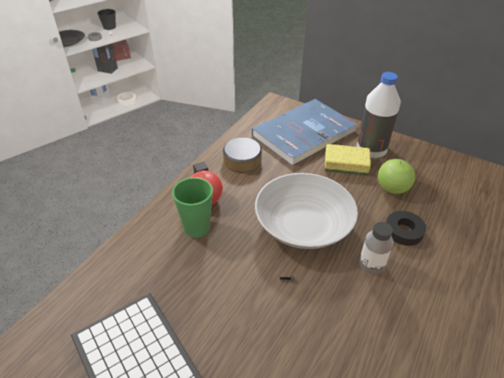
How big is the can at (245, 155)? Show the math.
Real size ≈ 8.2 cm
Edges: (223, 155), (261, 155)
Size in pixels = 261 − 223 = 38 px
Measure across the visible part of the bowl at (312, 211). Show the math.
Real size ≈ 18.7 cm
Edges: (255, 211), (357, 211)
Size in pixels = 357 − 255 = 102 px
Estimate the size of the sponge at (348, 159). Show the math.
Real size ≈ 9.3 cm
Edges: (325, 157), (369, 162)
Size in pixels = √((369 − 325)² + (162 − 157)²) = 44 px
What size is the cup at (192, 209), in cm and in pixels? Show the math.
Real size ≈ 10.9 cm
Edges: (192, 177), (192, 236)
Size in pixels = 236 − 177 = 59 px
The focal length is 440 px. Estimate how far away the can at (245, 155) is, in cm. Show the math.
Depth = focal length × real size / size in pixels = 440 × 8.2 / 38 = 94.9 cm
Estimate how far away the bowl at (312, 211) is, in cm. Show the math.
Depth = focal length × real size / size in pixels = 440 × 18.7 / 102 = 80.7 cm
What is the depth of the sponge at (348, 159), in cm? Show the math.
Depth = focal length × real size / size in pixels = 440 × 9.3 / 44 = 93.0 cm
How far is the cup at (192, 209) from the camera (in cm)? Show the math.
Depth = focal length × real size / size in pixels = 440 × 10.9 / 59 = 81.3 cm
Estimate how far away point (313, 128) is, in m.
1.025
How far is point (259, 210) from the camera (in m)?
0.812
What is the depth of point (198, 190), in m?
0.799
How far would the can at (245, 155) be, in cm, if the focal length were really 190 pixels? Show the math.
Depth = focal length × real size / size in pixels = 190 × 8.2 / 38 = 41.0 cm
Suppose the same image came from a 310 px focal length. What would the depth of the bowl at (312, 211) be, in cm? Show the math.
Depth = focal length × real size / size in pixels = 310 × 18.7 / 102 = 56.8 cm
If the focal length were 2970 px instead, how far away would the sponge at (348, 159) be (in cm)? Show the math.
Depth = focal length × real size / size in pixels = 2970 × 9.3 / 44 = 627.8 cm
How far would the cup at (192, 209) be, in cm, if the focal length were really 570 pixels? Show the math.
Depth = focal length × real size / size in pixels = 570 × 10.9 / 59 = 105.3 cm
